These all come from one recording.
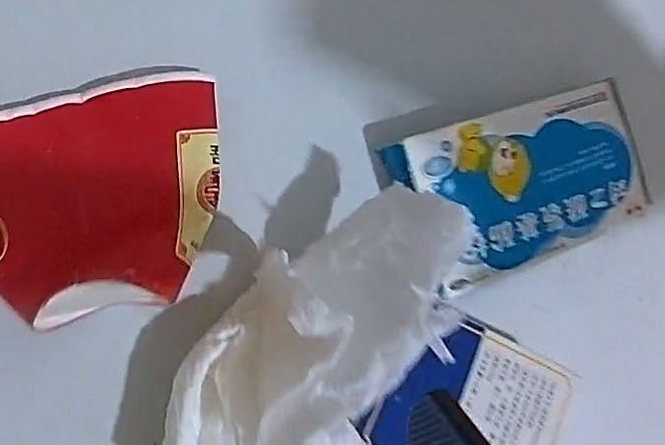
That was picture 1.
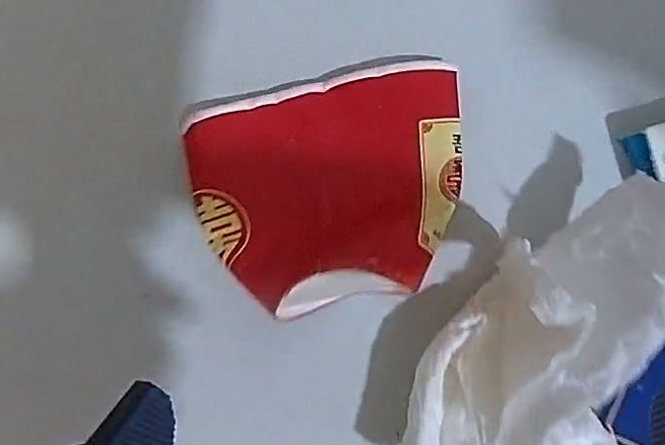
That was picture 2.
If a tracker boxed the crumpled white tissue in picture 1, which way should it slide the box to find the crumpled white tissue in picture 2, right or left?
right
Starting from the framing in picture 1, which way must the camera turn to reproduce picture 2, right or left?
left
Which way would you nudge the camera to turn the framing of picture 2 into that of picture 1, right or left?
right
